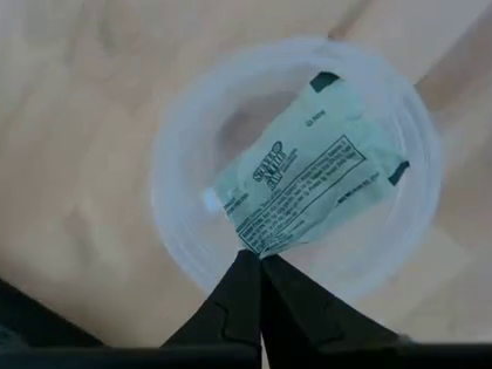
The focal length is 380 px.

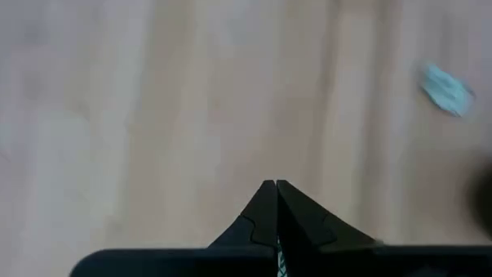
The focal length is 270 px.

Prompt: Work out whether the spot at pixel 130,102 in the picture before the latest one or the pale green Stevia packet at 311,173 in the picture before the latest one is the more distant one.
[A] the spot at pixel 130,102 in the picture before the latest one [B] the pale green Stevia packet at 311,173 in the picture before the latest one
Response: A

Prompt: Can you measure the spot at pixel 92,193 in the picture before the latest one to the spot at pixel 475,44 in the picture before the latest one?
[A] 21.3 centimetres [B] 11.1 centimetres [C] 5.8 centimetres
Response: A

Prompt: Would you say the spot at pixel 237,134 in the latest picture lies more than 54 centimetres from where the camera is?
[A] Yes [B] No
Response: B

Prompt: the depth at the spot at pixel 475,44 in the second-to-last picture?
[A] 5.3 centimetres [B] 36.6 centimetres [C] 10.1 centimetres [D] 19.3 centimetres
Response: D

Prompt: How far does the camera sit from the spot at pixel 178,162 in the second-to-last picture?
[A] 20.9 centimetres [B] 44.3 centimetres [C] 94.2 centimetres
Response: A

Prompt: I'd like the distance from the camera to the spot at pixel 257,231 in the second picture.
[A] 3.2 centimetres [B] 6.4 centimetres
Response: B

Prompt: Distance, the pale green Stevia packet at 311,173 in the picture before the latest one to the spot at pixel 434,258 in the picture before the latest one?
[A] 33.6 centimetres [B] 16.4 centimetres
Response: B

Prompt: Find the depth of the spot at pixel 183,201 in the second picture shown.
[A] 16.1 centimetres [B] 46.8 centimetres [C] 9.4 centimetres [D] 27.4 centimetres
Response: D

